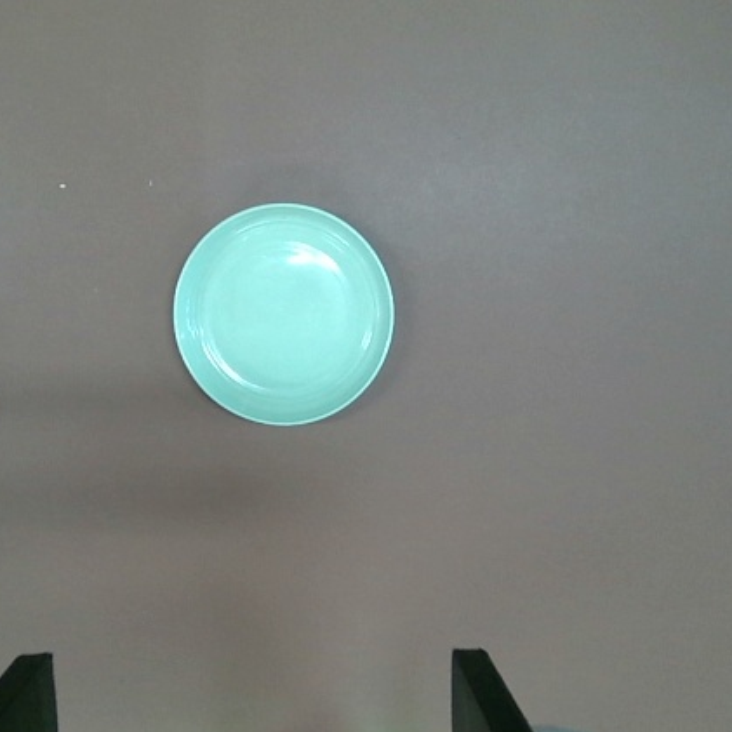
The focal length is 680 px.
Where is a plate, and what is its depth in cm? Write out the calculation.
Location: (284, 303)
Edges: (284, 204), (284, 425)
Size in pixels = 425 - 204 = 221 px
Real size ~ 19.8 cm
Distance from the camera = focal length * real size / size in pixels = 680 * 19.8 / 221 = 60.9 cm
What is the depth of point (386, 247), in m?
0.61
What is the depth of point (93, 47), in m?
0.59
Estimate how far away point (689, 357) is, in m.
0.62
